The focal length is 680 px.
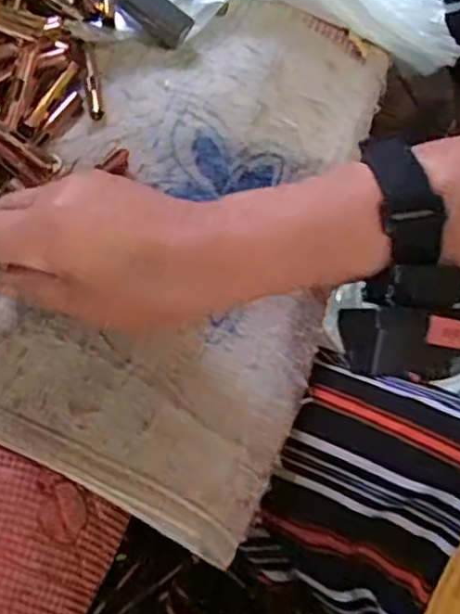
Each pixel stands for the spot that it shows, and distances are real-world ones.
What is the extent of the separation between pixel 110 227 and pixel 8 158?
116 millimetres

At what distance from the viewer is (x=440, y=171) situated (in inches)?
12.07

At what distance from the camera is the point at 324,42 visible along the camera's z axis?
0.49 meters

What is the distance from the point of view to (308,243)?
308 millimetres

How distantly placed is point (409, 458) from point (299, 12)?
12.44 inches

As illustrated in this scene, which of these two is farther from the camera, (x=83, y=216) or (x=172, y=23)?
(x=172, y=23)

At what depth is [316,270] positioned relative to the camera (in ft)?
1.01

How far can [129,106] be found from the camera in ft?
1.35

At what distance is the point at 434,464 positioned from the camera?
40.3cm

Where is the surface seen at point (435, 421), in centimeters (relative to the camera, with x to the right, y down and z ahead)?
(11.9, 6.4, 41.6)

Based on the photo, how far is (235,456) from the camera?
361 mm

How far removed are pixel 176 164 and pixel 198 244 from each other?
10.7cm

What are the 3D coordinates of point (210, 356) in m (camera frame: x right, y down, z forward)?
(-0.011, 0.025, 0.374)

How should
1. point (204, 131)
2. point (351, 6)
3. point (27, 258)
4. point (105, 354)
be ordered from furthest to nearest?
point (351, 6) > point (204, 131) > point (105, 354) > point (27, 258)

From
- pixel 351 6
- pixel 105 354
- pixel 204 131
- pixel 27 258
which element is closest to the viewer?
pixel 27 258

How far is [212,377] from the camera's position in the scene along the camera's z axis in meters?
0.37

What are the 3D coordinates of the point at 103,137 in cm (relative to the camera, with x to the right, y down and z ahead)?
(-7.7, -10.2, 39.9)

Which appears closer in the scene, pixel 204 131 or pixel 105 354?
pixel 105 354

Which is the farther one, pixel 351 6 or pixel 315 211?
pixel 351 6

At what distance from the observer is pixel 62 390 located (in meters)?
0.33

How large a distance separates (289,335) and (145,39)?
0.22m

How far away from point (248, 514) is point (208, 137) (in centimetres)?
21.0

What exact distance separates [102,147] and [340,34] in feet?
0.73
